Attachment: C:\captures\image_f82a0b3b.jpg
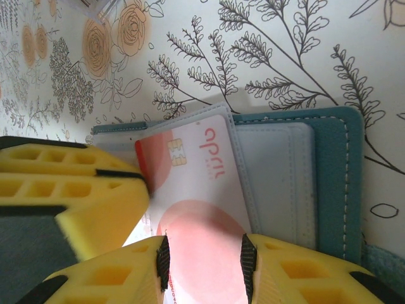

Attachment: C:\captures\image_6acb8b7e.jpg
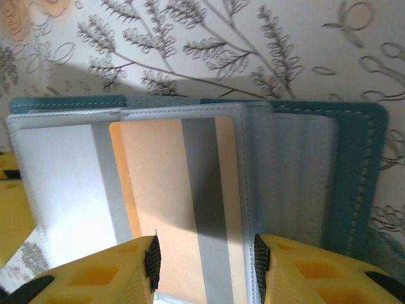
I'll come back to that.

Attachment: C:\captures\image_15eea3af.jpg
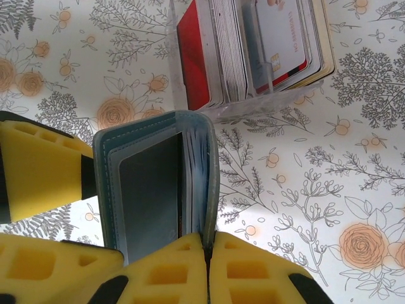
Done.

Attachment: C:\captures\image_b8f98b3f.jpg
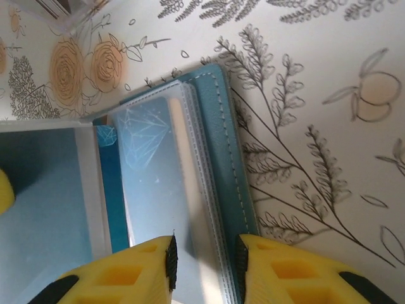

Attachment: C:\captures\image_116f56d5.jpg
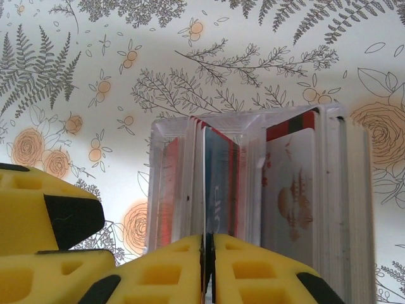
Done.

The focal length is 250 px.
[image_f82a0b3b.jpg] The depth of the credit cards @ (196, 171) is 10cm.
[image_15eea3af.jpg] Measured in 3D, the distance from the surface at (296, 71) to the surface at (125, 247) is 15cm.
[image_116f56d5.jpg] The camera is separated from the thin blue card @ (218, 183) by 10cm.
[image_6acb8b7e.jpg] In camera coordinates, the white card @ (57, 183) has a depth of 12cm.
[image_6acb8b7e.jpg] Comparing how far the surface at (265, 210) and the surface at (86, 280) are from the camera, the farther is the surface at (265, 210).
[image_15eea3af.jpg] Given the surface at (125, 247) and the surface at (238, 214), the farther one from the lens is the surface at (238, 214).
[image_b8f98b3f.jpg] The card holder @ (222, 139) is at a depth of 9cm.
